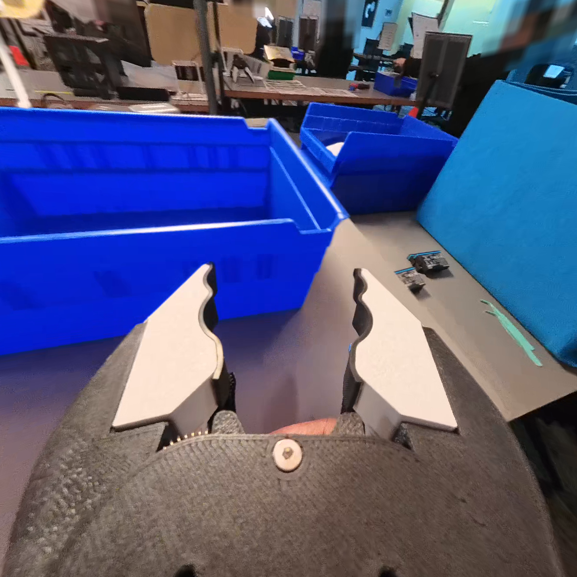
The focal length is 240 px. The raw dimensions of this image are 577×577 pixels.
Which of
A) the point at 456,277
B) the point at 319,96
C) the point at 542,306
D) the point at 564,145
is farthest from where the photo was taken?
the point at 319,96

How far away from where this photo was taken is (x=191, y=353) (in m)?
0.077

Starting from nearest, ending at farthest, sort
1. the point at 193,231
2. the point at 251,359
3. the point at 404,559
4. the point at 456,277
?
the point at 404,559 → the point at 193,231 → the point at 251,359 → the point at 456,277

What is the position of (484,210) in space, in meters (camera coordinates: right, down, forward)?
(0.343, -0.136, 0.423)

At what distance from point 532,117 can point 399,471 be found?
517 millimetres

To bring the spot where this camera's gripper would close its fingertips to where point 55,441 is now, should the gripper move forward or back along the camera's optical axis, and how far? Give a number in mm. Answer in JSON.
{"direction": "back", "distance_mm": 98}

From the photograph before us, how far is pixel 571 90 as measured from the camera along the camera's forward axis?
445 mm

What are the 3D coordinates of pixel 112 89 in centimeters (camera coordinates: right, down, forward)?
(-100.5, -113.7, 138.1)

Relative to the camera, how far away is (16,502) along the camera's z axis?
0.406 ft

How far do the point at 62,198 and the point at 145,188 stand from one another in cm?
8.4

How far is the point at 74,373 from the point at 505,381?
0.476m

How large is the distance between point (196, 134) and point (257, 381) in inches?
10.31

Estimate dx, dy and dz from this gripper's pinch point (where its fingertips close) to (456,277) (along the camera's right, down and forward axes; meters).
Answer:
(0.325, -0.006, 0.314)

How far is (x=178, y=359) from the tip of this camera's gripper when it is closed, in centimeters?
9.2

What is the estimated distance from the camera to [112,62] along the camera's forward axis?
138.3cm

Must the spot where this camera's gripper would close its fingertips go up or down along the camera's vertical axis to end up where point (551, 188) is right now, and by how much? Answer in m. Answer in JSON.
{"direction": "up", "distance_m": 0.122}

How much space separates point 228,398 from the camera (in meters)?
0.166

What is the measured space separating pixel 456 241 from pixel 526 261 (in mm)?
131

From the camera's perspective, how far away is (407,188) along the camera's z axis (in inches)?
22.42

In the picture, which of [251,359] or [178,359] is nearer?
[178,359]

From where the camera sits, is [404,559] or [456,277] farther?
[456,277]

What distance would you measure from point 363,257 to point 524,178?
0.979 feet

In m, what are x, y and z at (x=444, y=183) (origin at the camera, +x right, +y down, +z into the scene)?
(0.321, -0.216, 0.497)

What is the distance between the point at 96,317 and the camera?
0.165m

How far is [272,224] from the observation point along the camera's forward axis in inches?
5.70

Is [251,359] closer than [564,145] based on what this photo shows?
Yes

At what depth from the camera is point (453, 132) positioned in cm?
150.9
